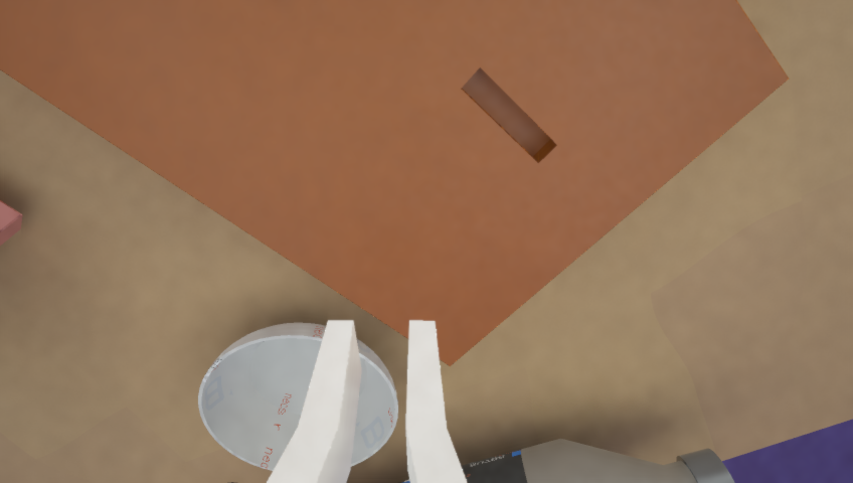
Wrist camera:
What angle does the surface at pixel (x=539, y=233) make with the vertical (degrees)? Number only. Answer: 90
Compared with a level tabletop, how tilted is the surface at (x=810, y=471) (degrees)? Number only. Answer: 90
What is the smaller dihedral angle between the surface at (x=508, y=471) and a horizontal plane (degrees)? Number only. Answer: 73
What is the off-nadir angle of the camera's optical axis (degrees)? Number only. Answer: 29
